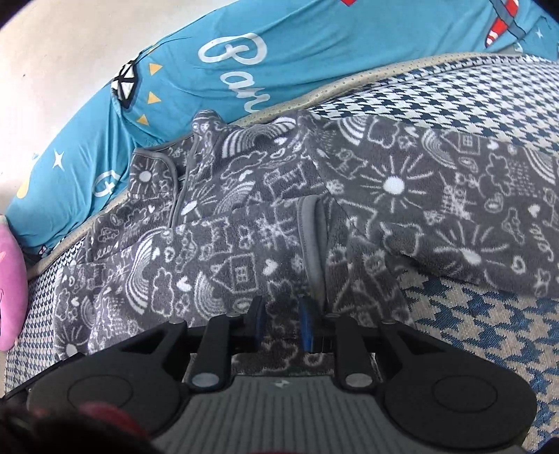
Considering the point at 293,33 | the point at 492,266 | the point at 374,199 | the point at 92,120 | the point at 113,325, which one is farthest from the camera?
the point at 92,120

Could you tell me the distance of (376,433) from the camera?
0.126 feet

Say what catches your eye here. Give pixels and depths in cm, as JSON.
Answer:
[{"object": "garment", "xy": [245, 244], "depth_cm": 18.7}, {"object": "grey banded cuff", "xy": [311, 238], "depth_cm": 16.0}]

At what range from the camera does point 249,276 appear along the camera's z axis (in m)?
0.178

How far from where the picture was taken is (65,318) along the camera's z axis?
229mm

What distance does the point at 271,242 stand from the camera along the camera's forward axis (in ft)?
0.567

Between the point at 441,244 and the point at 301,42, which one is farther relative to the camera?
the point at 301,42

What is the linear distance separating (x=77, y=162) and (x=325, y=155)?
0.418 metres

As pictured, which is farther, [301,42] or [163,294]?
[301,42]

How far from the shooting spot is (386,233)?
0.458 feet

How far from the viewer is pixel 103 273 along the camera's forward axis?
0.820 ft

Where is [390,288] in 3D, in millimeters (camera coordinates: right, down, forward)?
(58, 25, 129)

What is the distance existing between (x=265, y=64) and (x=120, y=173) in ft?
0.904

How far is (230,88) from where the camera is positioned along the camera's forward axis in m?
0.292

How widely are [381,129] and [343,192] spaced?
7.6 cm

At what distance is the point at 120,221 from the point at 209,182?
0.138m

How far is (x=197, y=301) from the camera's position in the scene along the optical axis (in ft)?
0.618

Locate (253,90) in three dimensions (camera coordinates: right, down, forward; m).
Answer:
(-0.036, -0.198, 0.297)
